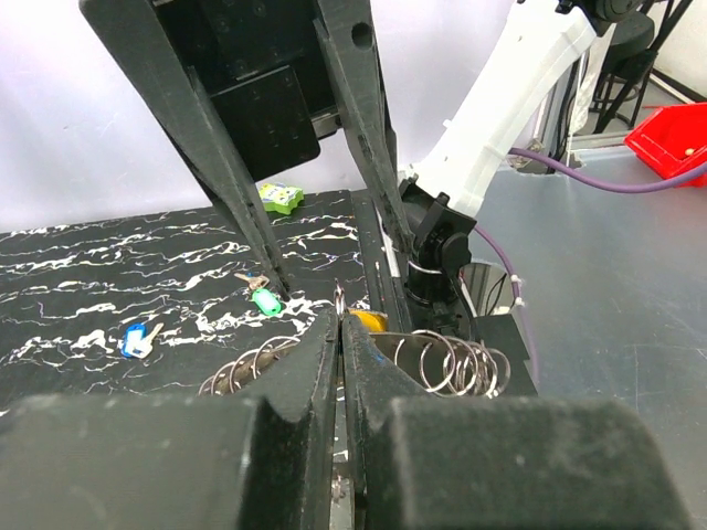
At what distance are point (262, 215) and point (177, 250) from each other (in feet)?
1.721

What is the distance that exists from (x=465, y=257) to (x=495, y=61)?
19.0 cm

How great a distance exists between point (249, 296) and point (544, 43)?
0.421m

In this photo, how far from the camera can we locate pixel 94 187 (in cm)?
71.2

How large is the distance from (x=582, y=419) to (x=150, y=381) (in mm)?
517

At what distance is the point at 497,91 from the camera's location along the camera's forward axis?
39.0 centimetres

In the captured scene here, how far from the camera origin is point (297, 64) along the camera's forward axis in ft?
0.578

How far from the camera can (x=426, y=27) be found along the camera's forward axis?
1.929 feet

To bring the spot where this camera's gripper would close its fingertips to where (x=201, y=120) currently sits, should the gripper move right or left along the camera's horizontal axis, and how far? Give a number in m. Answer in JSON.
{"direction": "left", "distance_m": 0.049}

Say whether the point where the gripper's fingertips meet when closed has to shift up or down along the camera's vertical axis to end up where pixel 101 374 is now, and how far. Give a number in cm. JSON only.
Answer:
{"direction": "down", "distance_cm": 10.4}

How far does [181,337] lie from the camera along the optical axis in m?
0.523

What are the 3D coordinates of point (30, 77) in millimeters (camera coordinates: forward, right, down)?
(589, -434, -263)

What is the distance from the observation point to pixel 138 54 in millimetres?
142

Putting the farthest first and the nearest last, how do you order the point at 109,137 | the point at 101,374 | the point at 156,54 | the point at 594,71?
the point at 594,71 > the point at 109,137 > the point at 101,374 > the point at 156,54

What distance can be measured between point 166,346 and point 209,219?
0.248 meters

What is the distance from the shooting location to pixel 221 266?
1.997ft

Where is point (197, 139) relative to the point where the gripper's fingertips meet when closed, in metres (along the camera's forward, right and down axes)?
(0.005, -0.051, -0.064)

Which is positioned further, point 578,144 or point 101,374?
point 578,144

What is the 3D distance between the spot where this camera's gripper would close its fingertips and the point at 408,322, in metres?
0.372

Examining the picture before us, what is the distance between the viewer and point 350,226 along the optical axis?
64.8cm

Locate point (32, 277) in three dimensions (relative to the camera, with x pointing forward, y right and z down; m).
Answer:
(0.627, -0.458, 0.013)

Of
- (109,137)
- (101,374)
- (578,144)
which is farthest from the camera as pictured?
(578,144)

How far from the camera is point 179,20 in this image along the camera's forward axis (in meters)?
0.147

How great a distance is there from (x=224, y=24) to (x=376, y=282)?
432mm

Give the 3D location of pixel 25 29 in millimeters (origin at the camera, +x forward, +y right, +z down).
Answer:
(550, -410, -307)

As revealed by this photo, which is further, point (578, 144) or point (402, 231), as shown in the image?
point (578, 144)

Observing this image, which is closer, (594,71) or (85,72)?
(85,72)
